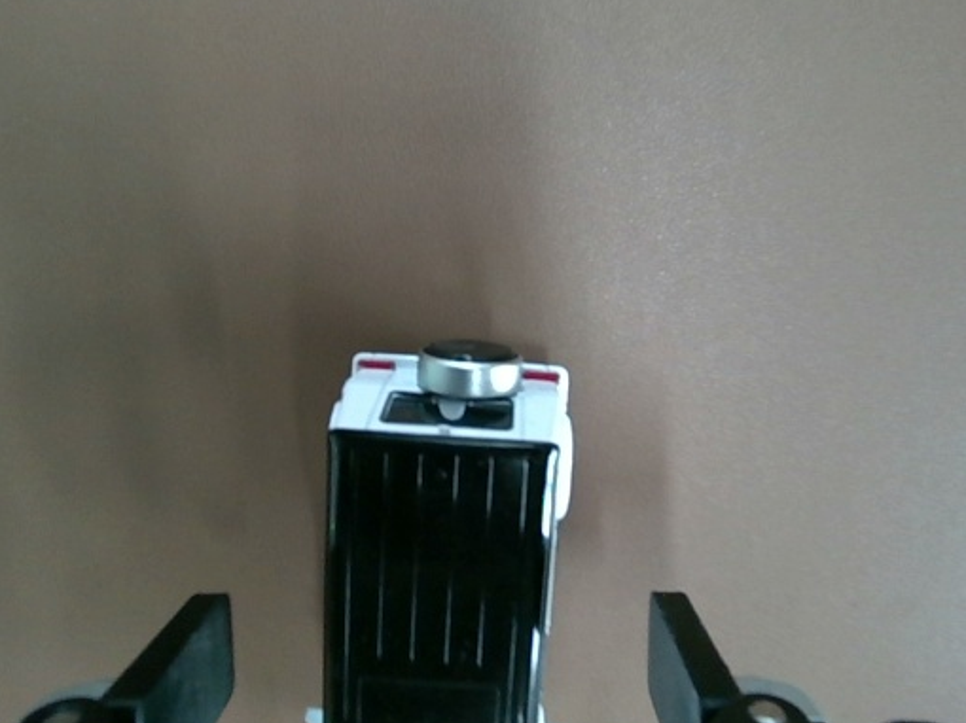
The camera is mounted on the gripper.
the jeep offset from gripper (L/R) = 0.3 centimetres right
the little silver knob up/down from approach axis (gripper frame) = 5.7 centimetres up
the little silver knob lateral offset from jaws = 0.7 centimetres right
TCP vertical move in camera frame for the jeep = up
